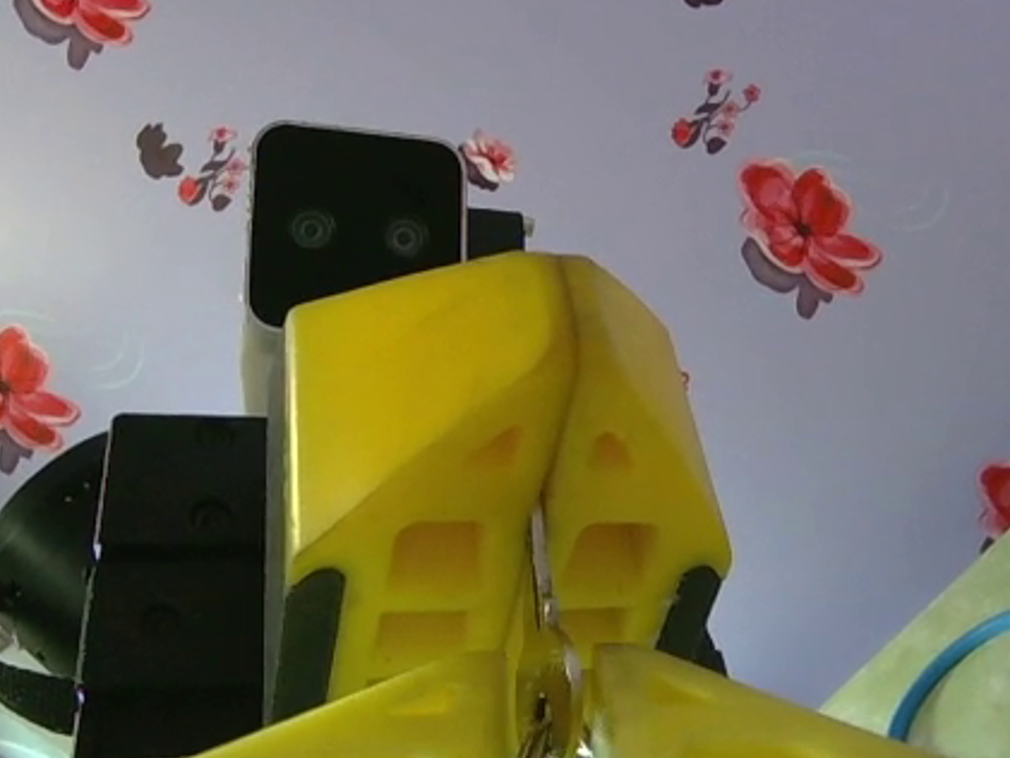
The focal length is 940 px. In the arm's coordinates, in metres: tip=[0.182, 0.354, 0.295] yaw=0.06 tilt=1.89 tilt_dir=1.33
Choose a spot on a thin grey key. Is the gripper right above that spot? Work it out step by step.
Thin grey key: pixel (540, 560)
Spot straight below the gripper: (549, 691)
Error right in the picture ≈ 0.007 m
Error up in the picture ≈ 0.004 m
Picture right, in the arm's axes = (cos(yaw), sin(yaw)) = (cos(0.06), sin(0.06)) = (0.998, 0.060)
Picture up, in the arm's axes = (-sin(yaw), cos(yaw)) = (-0.060, 0.998)
Move = error right * picture right + error up * picture up = 0.007 * (0.998, 0.060) + 0.004 * (-0.060, 0.998) = (0.007, 0.004) m
Goal = tip + move = (0.182, 0.354) + (0.007, 0.004) = (0.189, 0.358) m
Distance to move = sqrt(0.007^2 + 0.004^2) = 0.008 m
Lined up (within 0.02 m)? 0.008 < 0.02, so yes
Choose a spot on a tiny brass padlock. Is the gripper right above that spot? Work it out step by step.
Tiny brass padlock: pixel (550, 708)
Spot straight below the gripper: (549, 691)
Error right in the picture ≈ -0.005 m
Error up in the picture ≈ 0.013 m
Picture right, in the arm's axes = (cos(yaw), sin(yaw)) = (cos(0.06), sin(0.06)) = (0.998, 0.060)
Picture up, in the arm's axes = (-sin(yaw), cos(yaw)) = (-0.060, 0.998)
Move = error right * picture right + error up * picture up = -0.005 * (0.998, 0.060) + 0.013 * (-0.060, 0.998) = (-0.006, 0.013) m
Goal = tip + move = (0.182, 0.354) + (-0.006, 0.013) = (0.176, 0.367) m
Distance to move = sqrt((-0.006)^2 + 0.013^2) = 0.014 m
Lined up (within 0.02 m)? 0.014 < 0.02, so yes
